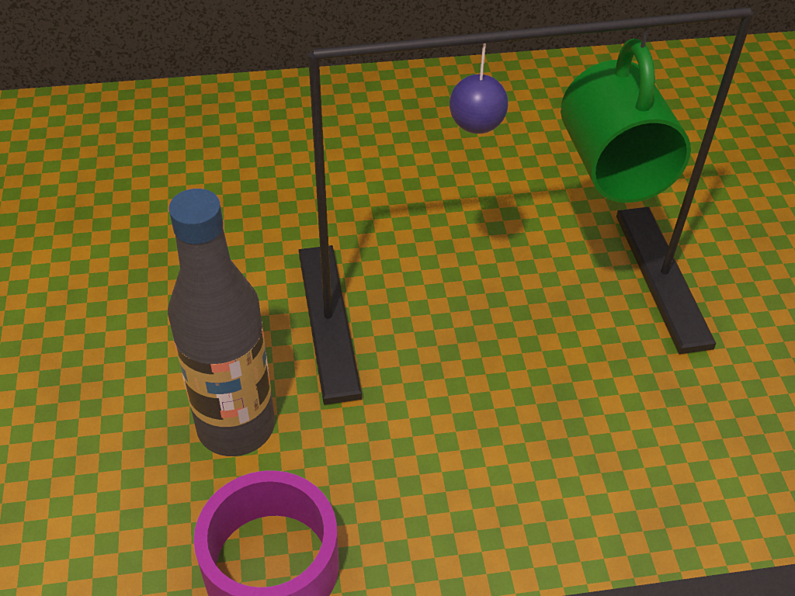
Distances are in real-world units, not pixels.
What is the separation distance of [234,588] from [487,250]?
0.389 meters

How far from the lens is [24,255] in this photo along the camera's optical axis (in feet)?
2.901

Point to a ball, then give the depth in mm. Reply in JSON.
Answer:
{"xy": [478, 104], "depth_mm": 669}

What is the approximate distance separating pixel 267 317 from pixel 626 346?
0.975 feet

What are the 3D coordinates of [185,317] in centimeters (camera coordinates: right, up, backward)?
(-13.5, -1.3, -64.6)

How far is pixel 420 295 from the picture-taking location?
862 millimetres

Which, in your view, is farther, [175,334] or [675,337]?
[675,337]

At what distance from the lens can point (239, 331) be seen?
2.150 ft

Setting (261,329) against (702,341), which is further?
(702,341)

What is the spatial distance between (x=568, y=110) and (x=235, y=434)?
338 millimetres

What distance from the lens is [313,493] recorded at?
0.683 m

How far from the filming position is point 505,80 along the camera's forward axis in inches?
41.55

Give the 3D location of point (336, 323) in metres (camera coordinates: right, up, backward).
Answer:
(-0.050, -0.021, -0.825)

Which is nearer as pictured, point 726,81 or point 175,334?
point 175,334

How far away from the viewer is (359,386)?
0.785 m

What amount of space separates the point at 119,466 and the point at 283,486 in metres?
0.140

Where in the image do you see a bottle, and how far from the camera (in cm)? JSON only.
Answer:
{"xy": [218, 332], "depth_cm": 64.8}

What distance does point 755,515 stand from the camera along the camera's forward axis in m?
0.731

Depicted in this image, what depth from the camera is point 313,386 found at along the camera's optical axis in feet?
2.619
